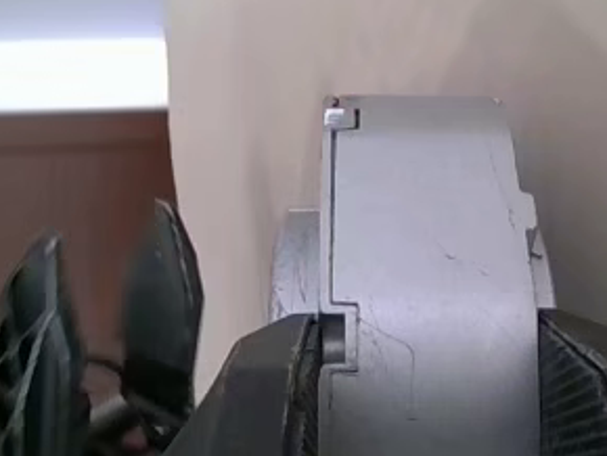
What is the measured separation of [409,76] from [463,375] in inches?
4.83

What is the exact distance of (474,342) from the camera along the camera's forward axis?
8.8 centimetres

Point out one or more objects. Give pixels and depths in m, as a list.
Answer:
- housing (430,388): 0.088 m

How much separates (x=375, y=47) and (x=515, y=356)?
5.81 inches

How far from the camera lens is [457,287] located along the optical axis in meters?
0.09

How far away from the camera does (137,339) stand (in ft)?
0.91

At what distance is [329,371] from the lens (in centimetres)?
8.9

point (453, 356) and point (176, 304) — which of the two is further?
point (176, 304)

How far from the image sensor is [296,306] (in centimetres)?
9.5

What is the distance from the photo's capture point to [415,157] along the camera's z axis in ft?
0.34

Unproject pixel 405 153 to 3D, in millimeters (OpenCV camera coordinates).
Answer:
(13, -9, 105)

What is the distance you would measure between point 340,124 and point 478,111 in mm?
19

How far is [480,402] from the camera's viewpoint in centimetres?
8.8

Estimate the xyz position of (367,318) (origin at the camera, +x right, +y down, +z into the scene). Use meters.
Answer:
(0.007, 0.010, 0.089)

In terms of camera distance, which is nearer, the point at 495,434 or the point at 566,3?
the point at 495,434

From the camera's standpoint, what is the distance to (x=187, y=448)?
7.0cm

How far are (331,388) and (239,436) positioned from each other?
0.068 feet
